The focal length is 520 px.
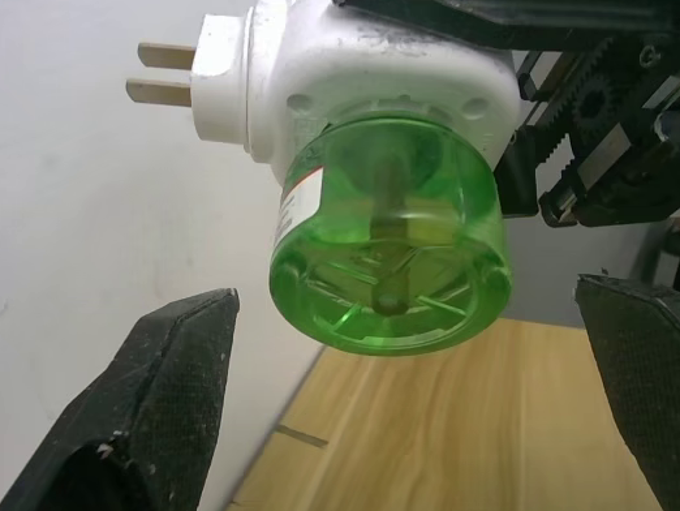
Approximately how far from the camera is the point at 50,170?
0.640ft

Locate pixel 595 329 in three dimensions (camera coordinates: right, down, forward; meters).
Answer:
(0.048, 0.014, 0.094)

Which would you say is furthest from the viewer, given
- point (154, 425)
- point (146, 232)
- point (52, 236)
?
point (146, 232)

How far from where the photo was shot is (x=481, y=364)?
1.584 feet

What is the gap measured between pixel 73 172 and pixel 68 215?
17 millimetres

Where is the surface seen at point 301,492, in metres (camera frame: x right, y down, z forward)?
(-0.027, 0.165, 0.358)

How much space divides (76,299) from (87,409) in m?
0.165

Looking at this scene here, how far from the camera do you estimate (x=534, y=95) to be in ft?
0.464

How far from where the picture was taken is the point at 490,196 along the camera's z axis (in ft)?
0.330

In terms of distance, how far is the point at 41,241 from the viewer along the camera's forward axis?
0.195 metres

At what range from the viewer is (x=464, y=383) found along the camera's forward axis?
45.7cm

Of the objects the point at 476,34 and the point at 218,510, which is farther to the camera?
the point at 218,510

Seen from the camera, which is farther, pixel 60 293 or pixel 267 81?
pixel 60 293

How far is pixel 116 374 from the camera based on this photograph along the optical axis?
0.233ft

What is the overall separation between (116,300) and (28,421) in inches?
2.32

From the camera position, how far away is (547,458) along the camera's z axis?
1.240 feet

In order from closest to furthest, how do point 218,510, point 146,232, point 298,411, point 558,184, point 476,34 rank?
1. point 476,34
2. point 558,184
3. point 146,232
4. point 218,510
5. point 298,411

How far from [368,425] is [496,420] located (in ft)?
0.349

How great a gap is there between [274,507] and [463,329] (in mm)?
294

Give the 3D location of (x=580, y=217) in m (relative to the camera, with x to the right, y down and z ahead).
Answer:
(0.066, -0.011, 0.138)

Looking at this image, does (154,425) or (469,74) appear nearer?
(154,425)

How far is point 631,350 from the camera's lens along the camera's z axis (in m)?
0.081

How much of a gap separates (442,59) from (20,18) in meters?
0.157
